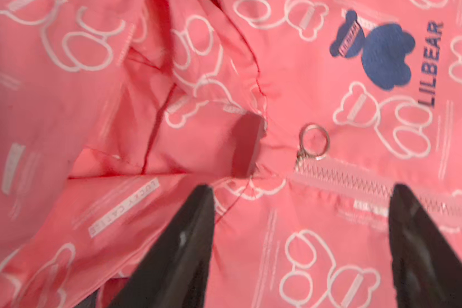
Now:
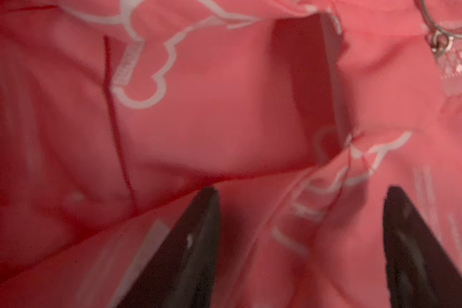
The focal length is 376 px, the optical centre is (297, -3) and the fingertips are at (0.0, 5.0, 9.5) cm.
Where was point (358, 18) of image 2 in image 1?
[274, 128]
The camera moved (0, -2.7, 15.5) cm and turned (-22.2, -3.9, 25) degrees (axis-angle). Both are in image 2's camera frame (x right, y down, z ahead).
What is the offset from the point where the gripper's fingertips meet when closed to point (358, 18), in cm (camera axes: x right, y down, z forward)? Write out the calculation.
Same point in image 1: (274, 128)
Lens distortion: small, but non-square pixels can throw off triangulation
Depth by eye: about 10.4 cm
Right of the camera = (x - centre x) * depth / focal length = (358 - 297) * 10.4 / 376 = 1.7 cm
Down from the camera = (y - centre y) * depth / focal length = (18 - (-3)) * 10.4 / 376 = 0.6 cm
Offset = (right, down, depth) - fingertips = (1.7, 0.6, 10.4) - (0.0, 5.0, 9.5) = (1.7, -4.4, 0.9) cm
Between the fingers? no
